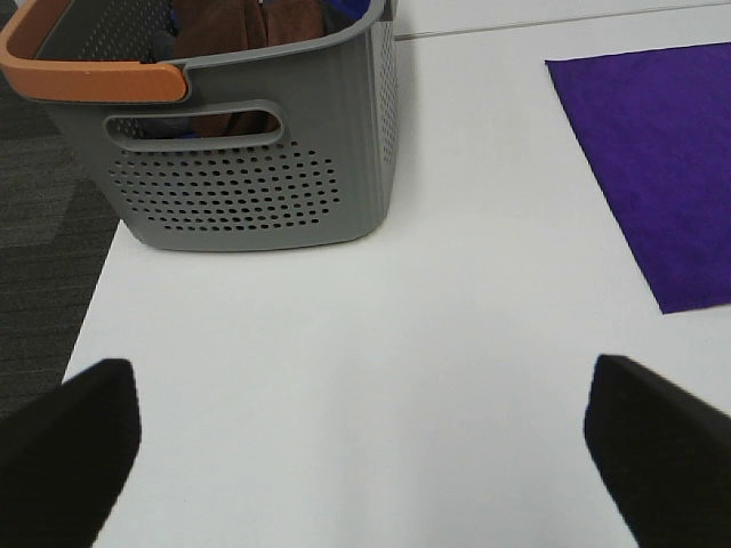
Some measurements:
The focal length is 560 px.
Depth of the orange handle at <93, 69> from the viewer, in centimeters? Just the number. Answer: 34.3
Distance of the surface at <677, 531> from camera < 17 cm? Answer: Yes
Is the surface at <299, 252> more remote from the camera than the surface at <215, 462>? Answer: Yes
checking depth order, the surface at <206, 203> or the surface at <520, 42> nearer the camera? Answer: surface at <206, 203>
What distance separates the surface at <169, 204> from the camera, in centimeters? Just the number. Answer: 44.7
